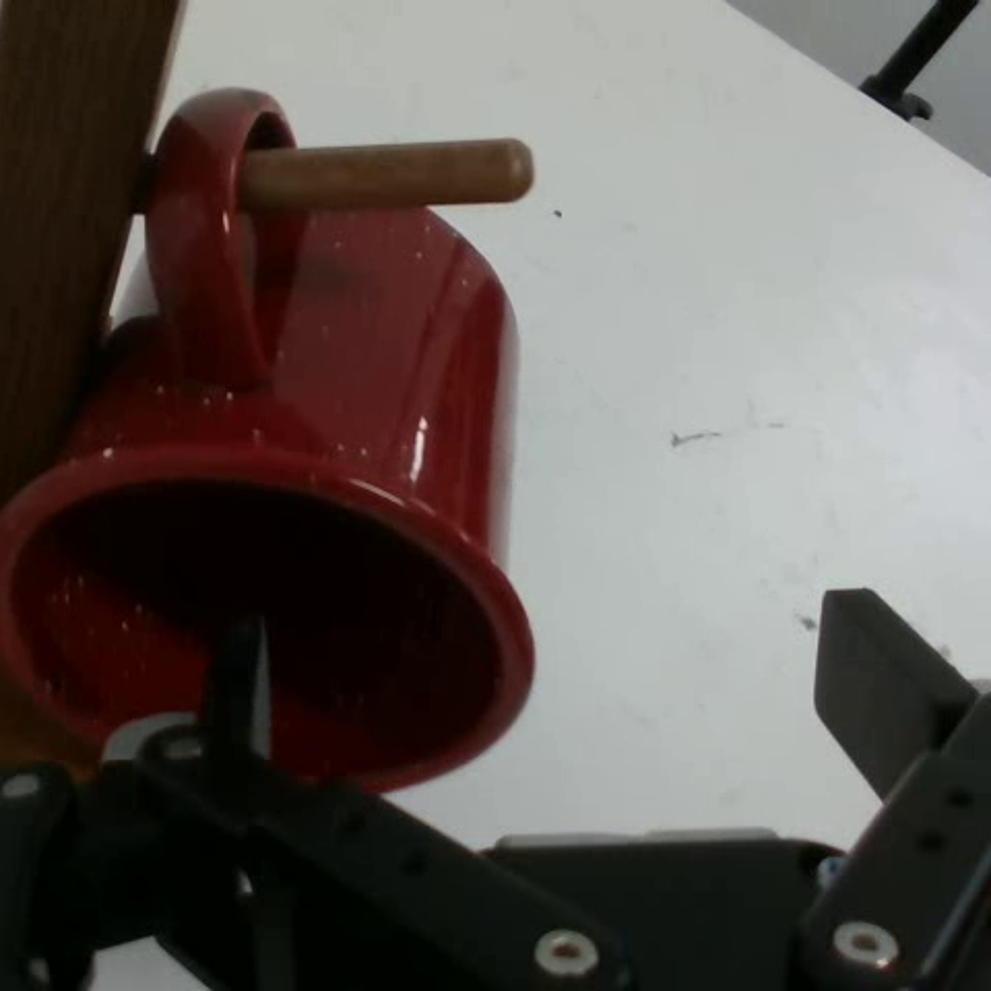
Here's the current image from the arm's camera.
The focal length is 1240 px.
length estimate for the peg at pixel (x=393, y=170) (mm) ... 45
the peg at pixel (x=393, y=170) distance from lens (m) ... 0.186
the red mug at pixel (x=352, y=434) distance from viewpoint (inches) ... 7.8
